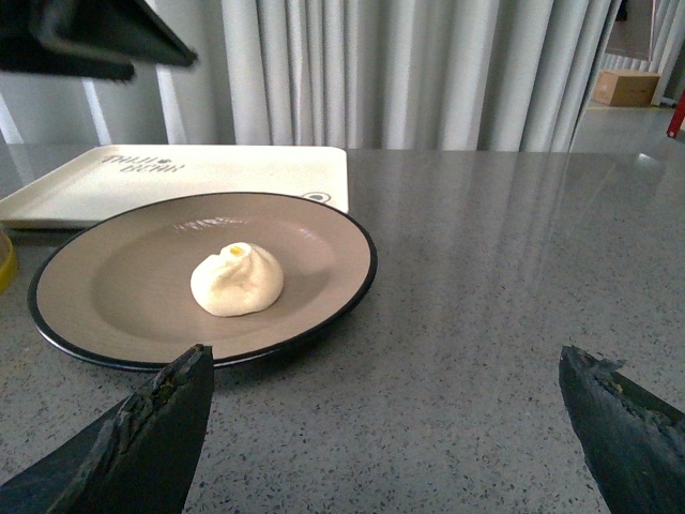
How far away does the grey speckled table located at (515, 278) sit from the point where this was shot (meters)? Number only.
0.367
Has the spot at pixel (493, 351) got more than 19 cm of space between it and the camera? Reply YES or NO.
YES
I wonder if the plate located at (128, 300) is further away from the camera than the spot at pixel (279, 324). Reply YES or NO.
YES
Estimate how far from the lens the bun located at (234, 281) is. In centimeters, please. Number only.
26.3
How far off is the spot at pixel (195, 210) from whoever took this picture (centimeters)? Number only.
37.2
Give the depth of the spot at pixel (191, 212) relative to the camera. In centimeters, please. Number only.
37.0
